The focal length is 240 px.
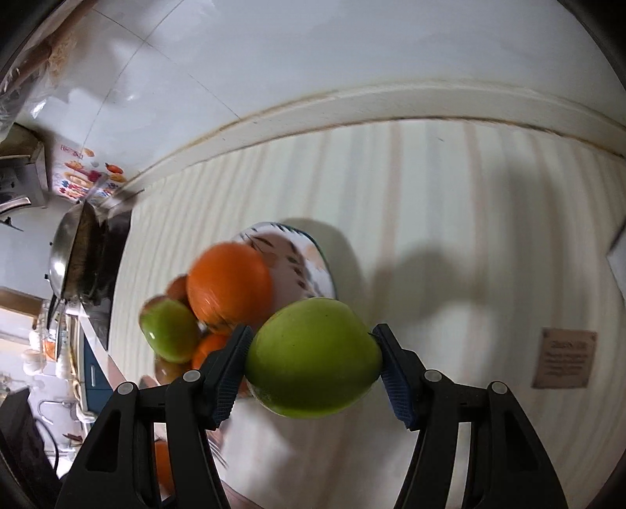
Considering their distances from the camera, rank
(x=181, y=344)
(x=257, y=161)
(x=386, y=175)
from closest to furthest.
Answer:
(x=181, y=344)
(x=386, y=175)
(x=257, y=161)

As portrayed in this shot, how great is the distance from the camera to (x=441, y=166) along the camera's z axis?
0.189m

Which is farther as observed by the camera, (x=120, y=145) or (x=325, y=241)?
(x=120, y=145)

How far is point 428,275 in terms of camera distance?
6.96 inches

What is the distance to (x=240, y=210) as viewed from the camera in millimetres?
295

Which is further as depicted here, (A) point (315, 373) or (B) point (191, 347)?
(B) point (191, 347)

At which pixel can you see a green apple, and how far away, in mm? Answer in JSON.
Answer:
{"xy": [313, 358], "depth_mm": 81}

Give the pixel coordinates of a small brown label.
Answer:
(563,358)

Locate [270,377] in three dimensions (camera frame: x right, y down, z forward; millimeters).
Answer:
(-15, 41, 82)

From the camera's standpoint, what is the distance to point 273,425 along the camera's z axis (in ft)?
0.667

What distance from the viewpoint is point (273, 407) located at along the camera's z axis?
8.2cm

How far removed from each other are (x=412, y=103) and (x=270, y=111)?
0.170 m

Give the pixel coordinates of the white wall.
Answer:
(352, 58)

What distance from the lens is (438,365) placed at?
0.511 feet

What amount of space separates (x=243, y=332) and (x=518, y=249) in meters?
0.207

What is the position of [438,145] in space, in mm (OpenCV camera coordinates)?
(126, -120, 194)

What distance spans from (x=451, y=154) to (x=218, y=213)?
0.296 metres

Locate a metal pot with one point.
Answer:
(66, 255)

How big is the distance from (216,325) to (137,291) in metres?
0.358

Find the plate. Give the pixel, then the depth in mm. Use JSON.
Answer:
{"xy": [308, 266], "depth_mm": 209}

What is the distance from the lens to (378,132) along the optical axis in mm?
228

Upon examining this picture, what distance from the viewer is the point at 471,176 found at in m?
0.174
